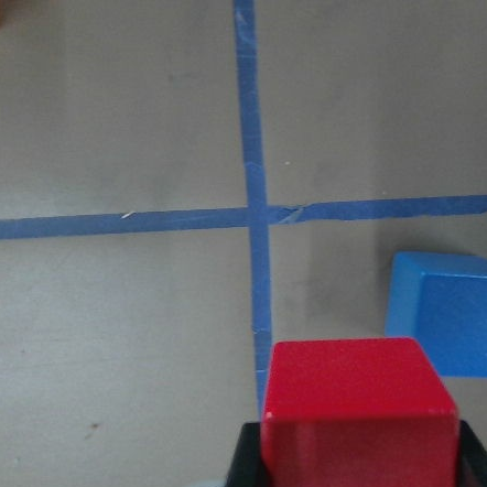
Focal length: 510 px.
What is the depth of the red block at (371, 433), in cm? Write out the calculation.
Actual size: about 4.9 cm
Edges: (261, 433), (457, 433)
Size in the image = 457 - 261 = 196 px
Depth = focal length * actual size / size in the image = 510 * 4.9 / 196 = 12.8 cm
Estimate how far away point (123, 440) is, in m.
0.279
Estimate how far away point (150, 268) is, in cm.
26.0
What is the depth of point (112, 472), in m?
0.282
